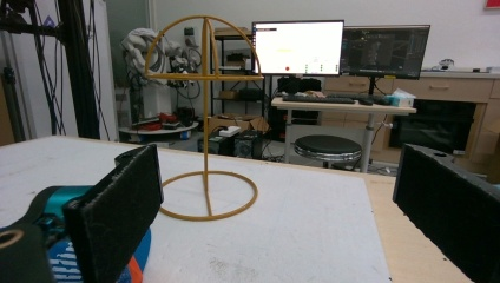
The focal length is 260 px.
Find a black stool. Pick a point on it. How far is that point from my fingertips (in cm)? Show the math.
Where the fingertips would meet: at (270, 156), depth ≈ 11.2 cm
Black stool: at (330, 149), depth ≈ 116.7 cm
Ahead = object depth - fingertip depth = 116.7 - 11.2 = 105.5 cm
Right of the fingertips ≈ 35.9 cm
Down from the fingertips ≈ 3.1 cm
Total distance = √(ahead² + right² + down²) = √(105.5² + 35.9² + 3.1²) = 111.5 cm
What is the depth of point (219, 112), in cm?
362.7
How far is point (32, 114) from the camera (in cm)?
171.0
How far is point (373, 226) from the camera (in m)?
0.321
